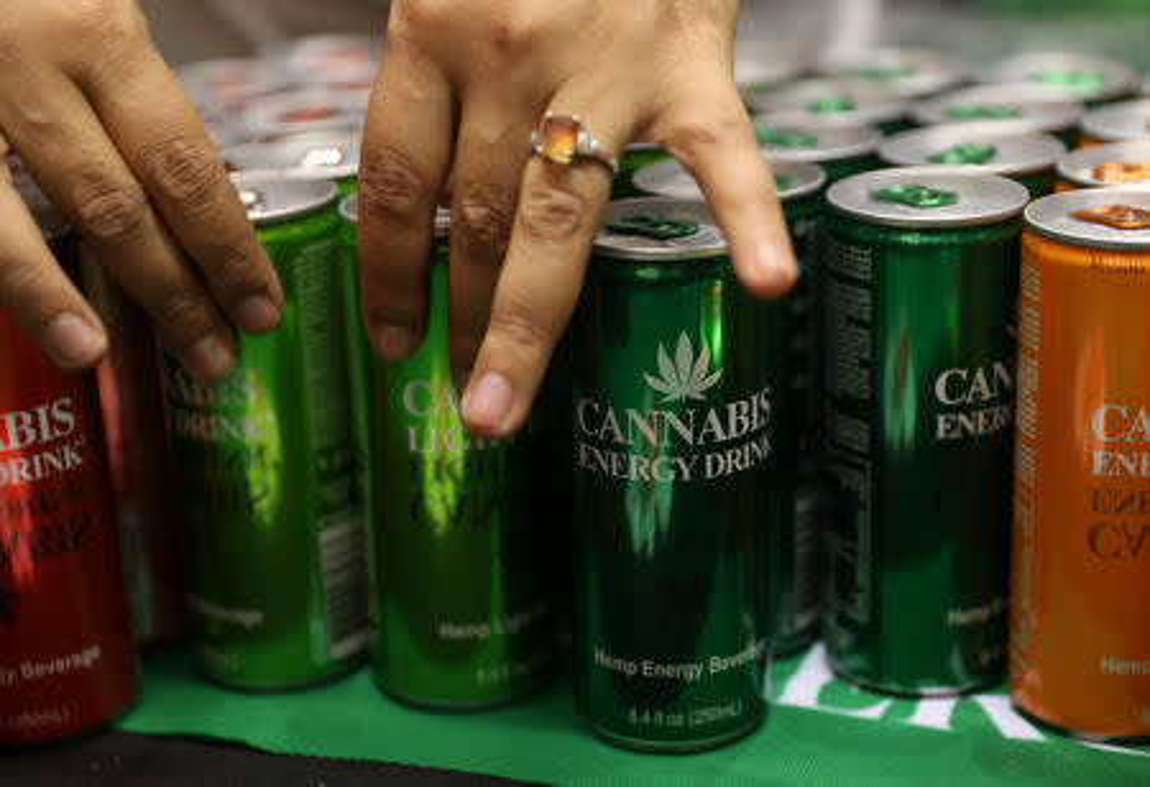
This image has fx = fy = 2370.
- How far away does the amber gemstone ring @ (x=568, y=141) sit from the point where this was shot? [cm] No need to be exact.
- 55 cm
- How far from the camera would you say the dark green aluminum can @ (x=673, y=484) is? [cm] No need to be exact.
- 58 cm
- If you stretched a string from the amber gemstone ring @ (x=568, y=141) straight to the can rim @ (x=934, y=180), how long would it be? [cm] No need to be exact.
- 12 cm
